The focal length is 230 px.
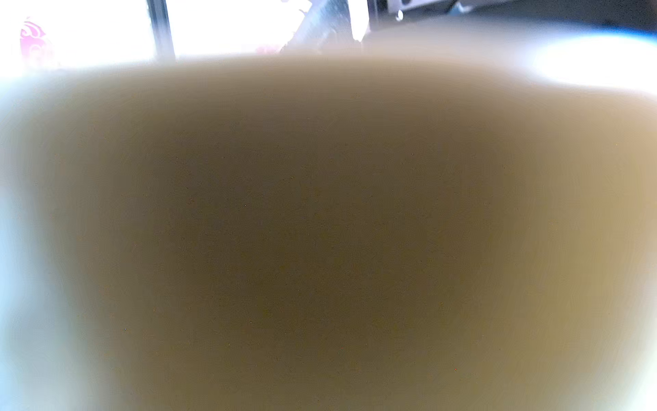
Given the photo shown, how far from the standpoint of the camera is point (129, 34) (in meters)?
0.56

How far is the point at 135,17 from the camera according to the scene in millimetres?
565

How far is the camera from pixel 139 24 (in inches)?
22.77

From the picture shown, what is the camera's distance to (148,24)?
60.0 cm

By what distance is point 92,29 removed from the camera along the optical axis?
49.3 centimetres

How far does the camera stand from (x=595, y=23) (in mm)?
92

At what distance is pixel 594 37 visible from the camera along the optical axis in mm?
92

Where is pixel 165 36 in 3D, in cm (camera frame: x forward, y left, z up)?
(61.1, 44.5, 40.6)

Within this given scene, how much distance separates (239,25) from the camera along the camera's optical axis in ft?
1.87
